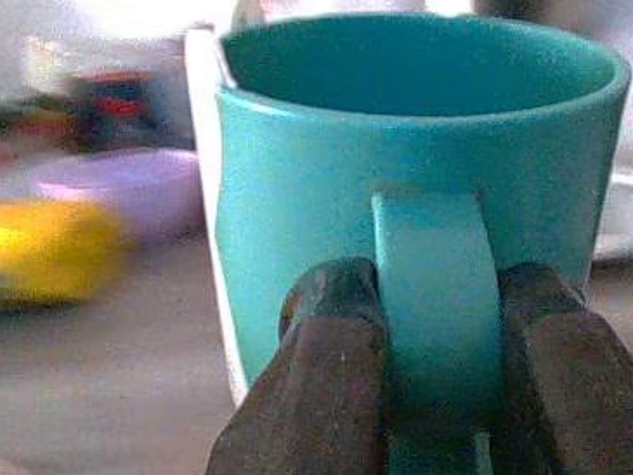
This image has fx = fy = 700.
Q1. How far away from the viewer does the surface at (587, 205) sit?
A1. 11.2cm

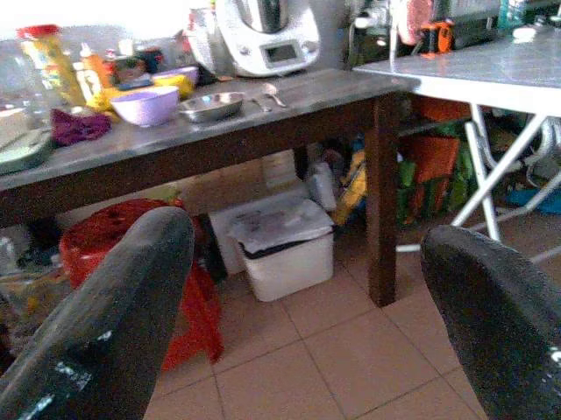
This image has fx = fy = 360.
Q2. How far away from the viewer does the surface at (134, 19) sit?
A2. 107.3cm

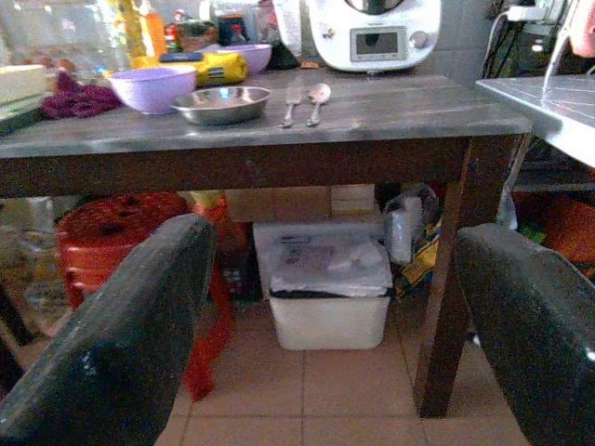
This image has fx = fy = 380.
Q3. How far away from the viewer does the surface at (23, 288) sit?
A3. 107.1cm

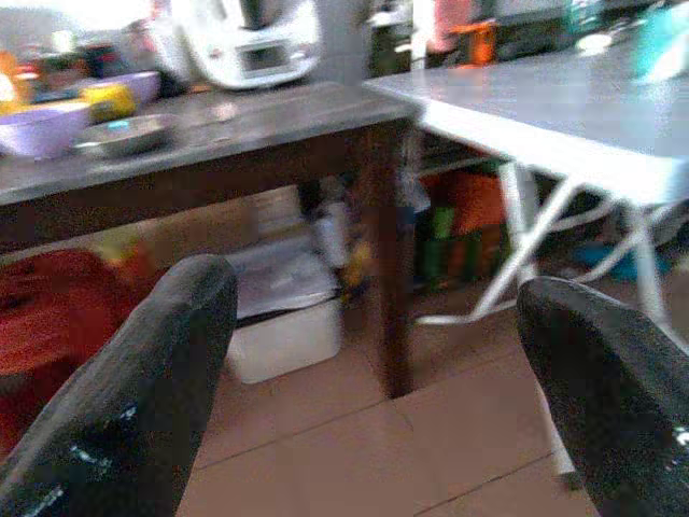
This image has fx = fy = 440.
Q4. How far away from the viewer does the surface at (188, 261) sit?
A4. 9.5cm

